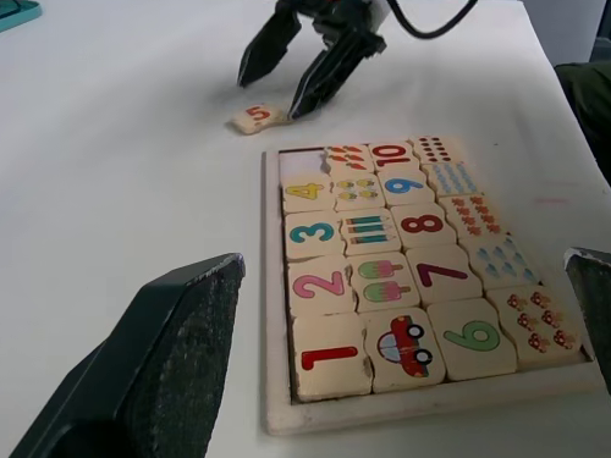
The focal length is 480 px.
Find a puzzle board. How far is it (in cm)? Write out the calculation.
Pixel: (411, 307)
Endpoints: (266, 294), (534, 261)
Apparent size = √((534 − 266)² + (294 − 261)²) = 270 px
Actual size ≈ 12.4 cm
Depth = focal length × actual size ÷ apparent size = 480 × 12.4 ÷ 270 = 22.0 cm
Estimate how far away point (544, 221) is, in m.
0.26
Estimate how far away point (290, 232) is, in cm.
24.0
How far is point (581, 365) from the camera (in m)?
0.18
